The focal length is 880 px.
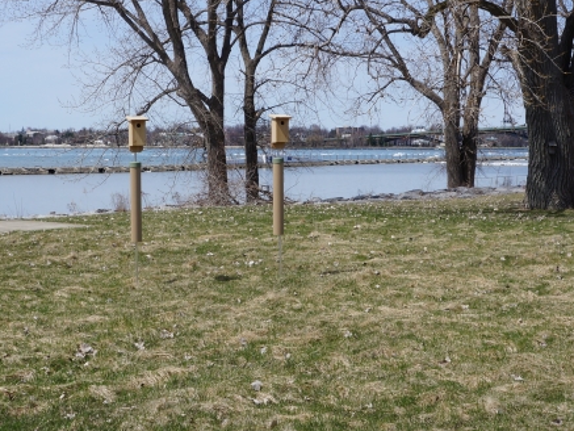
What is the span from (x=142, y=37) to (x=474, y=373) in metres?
19.0

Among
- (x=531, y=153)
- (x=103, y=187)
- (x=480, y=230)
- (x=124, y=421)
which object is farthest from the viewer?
(x=103, y=187)

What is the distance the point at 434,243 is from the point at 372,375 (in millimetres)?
6348

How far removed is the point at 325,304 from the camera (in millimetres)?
9420

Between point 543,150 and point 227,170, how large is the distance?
10.3m

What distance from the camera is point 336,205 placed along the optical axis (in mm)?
20639

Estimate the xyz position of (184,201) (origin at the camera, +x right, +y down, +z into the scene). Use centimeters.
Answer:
(-292, -40, 2497)

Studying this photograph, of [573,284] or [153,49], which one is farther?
[153,49]

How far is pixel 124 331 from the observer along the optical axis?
27.4 feet

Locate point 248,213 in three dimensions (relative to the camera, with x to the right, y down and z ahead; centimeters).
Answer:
(-79, -4, 1807)

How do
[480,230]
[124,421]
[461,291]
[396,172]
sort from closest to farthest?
[124,421], [461,291], [480,230], [396,172]

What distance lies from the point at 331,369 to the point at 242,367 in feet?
2.39

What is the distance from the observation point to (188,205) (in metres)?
23.0

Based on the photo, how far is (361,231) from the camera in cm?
1453

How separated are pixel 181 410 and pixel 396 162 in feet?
240

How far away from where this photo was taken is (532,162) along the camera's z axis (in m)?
17.8

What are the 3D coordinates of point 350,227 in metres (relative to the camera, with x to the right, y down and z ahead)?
(1.05, 0.20, 15.00)

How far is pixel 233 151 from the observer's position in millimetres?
27336

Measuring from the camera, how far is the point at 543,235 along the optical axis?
13.8 m

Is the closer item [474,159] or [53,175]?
[474,159]

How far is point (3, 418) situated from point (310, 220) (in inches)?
413

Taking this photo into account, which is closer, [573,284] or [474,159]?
[573,284]

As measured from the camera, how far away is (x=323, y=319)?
28.7ft
